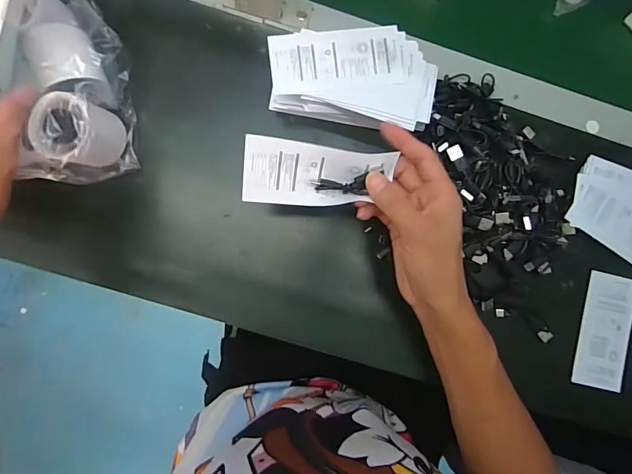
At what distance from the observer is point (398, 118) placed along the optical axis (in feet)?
1.22

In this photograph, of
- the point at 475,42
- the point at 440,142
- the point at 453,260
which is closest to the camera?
the point at 453,260

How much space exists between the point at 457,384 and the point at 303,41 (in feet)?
1.08

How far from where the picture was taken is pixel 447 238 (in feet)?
0.97

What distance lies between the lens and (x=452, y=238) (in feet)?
0.97

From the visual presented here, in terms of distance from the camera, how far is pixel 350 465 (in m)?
0.31

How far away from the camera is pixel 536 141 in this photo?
1.366ft

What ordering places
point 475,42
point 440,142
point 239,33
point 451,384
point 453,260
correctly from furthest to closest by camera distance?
point 475,42 > point 239,33 > point 440,142 > point 451,384 > point 453,260

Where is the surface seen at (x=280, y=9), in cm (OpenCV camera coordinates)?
(-3.6, -23.6, 41.9)

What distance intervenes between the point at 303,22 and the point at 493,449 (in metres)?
0.44

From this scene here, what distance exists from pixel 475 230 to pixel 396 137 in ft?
0.46

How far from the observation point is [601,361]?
1.362ft

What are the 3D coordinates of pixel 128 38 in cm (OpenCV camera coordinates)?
(-19.0, -20.3, 42.2)

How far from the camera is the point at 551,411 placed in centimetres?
52.3

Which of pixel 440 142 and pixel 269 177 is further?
pixel 440 142

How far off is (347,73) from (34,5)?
0.899ft

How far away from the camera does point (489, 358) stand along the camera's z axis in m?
0.32

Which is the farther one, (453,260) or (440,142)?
(440,142)

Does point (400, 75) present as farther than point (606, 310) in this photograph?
No

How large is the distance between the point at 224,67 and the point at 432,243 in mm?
293

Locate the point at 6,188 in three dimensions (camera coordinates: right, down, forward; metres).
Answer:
(-0.203, -0.032, 0.281)

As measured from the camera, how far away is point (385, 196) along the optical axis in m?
0.30

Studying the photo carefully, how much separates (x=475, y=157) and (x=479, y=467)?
280mm
